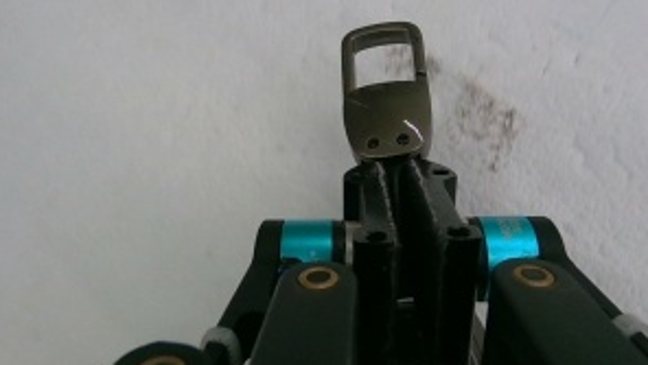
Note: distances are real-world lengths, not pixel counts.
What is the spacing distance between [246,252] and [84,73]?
0.093 metres

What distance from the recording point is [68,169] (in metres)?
0.165

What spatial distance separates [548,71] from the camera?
144 mm

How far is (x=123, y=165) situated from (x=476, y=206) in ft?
0.376

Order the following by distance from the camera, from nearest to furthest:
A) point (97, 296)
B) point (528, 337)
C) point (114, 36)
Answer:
point (528, 337), point (97, 296), point (114, 36)

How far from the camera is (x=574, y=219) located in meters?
0.130

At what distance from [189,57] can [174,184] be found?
1.83 inches

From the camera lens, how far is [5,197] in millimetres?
167

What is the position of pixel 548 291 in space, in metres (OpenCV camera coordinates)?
(0.032, 0.016, 0.067)

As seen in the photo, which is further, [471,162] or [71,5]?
[71,5]

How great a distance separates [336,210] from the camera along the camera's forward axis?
5.67 inches

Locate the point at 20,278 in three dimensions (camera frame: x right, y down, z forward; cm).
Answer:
(-9.7, 3.1, 15.7)

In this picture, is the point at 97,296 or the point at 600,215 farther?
the point at 97,296

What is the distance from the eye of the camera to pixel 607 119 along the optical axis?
13.6 centimetres

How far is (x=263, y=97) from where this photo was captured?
160 millimetres

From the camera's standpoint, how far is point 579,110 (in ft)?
0.456

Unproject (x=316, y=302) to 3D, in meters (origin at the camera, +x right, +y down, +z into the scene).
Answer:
(-0.001, 0.017, 0.067)

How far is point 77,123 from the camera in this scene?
170 millimetres

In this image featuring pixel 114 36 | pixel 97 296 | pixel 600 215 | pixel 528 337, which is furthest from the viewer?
pixel 114 36

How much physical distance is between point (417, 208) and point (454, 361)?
0.029 m

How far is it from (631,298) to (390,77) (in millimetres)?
93

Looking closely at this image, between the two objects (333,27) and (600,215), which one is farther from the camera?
(333,27)
